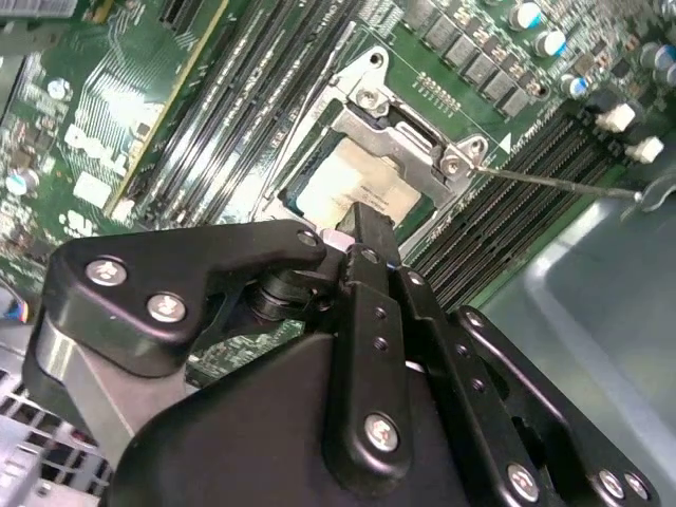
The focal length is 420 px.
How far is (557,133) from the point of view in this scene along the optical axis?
177 millimetres

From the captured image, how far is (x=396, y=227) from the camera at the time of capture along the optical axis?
19.5cm

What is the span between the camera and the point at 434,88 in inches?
6.63

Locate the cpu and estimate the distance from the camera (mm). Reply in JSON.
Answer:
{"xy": [364, 188], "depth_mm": 179}

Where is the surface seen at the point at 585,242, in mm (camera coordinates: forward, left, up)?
(194, -116, 4)

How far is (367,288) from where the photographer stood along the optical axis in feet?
0.327

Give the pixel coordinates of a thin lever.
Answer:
[559, 182]

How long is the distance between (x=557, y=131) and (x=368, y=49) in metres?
0.087

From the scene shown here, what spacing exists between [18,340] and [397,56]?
256 millimetres

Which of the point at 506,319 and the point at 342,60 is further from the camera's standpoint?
the point at 506,319

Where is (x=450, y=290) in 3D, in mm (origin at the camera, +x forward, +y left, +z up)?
(213, -58, -20)

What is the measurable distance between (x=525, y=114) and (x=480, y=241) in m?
0.059

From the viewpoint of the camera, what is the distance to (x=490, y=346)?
11.0 centimetres

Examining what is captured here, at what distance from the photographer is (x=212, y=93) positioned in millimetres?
164

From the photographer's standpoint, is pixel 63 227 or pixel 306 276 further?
pixel 63 227

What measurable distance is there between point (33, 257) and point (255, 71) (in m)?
0.140

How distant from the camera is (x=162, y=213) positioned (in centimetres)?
18.5

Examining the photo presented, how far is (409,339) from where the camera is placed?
106 mm

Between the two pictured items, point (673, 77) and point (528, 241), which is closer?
point (673, 77)
